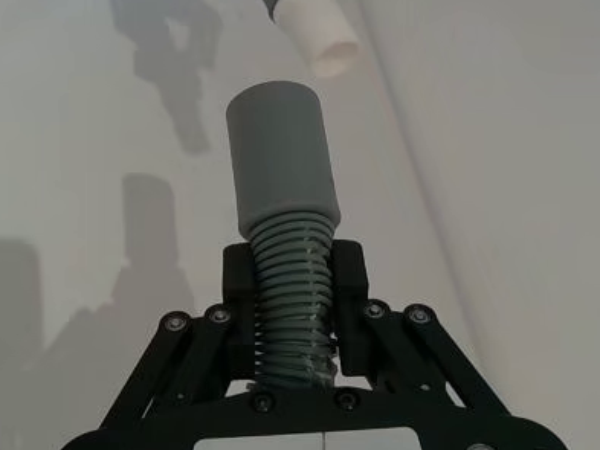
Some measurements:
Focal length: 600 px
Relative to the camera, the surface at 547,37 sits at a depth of 51.3 cm.
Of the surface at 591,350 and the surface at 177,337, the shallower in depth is the surface at 177,337.
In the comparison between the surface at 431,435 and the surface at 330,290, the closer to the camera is the surface at 431,435.
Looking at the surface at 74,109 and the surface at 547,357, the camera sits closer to the surface at 74,109.
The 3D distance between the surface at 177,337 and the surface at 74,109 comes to 20.1 cm.
